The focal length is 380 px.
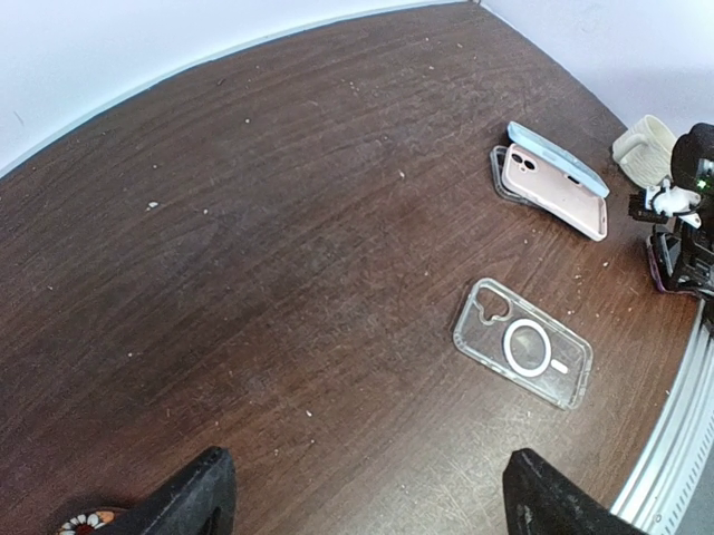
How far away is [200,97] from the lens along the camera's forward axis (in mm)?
375

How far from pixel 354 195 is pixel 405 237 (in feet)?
0.213

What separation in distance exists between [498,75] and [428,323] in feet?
1.440

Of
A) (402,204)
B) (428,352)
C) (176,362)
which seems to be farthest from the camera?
(402,204)

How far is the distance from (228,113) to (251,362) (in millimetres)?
275

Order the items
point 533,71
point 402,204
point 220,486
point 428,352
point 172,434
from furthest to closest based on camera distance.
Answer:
point 533,71, point 402,204, point 428,352, point 172,434, point 220,486

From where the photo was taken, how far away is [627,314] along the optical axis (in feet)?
1.238

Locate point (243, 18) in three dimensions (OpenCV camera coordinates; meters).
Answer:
(-0.167, -0.354, 0.407)

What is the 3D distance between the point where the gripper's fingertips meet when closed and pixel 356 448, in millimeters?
192

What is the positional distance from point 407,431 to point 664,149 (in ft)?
1.742

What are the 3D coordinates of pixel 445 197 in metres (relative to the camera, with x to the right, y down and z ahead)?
(0.083, -0.085, 0.381)

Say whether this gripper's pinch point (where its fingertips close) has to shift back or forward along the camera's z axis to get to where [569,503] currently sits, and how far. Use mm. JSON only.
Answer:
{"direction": "back", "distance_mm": 32}

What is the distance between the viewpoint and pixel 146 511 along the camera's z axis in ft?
0.188

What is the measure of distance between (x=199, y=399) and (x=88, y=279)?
0.151 meters

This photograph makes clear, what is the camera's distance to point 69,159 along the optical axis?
1.020ft

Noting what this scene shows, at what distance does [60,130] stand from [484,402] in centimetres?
55.1

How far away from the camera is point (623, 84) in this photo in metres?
0.561

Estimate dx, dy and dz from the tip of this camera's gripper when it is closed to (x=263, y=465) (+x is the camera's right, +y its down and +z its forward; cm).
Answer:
(-7.8, 8.6, 15.6)

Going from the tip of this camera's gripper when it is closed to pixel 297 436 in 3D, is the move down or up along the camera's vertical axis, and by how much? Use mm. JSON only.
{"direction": "down", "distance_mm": 66}

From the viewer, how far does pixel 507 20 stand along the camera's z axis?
67.0 cm

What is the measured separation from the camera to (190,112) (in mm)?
364

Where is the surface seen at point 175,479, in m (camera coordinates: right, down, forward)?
(-0.044, 0.046, 0.071)

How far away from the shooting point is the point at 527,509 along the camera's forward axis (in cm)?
7.8

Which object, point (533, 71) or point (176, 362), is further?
point (533, 71)

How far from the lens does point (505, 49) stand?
0.563 meters

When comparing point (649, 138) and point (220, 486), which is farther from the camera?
point (649, 138)
